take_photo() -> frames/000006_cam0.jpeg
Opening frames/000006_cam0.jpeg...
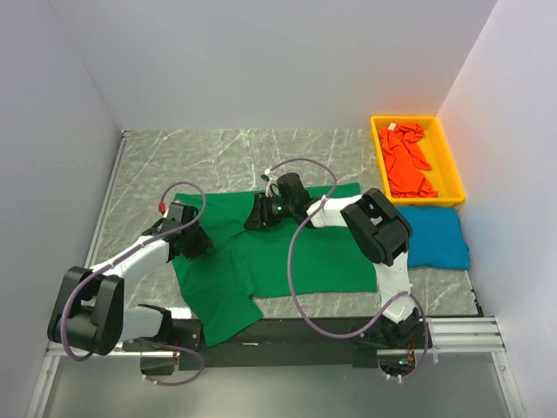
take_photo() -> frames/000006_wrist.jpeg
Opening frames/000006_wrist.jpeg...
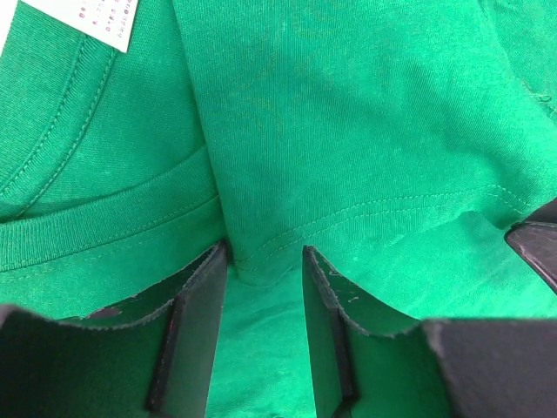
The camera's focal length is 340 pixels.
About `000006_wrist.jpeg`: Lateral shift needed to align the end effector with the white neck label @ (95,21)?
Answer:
Left: 0.046 meters.
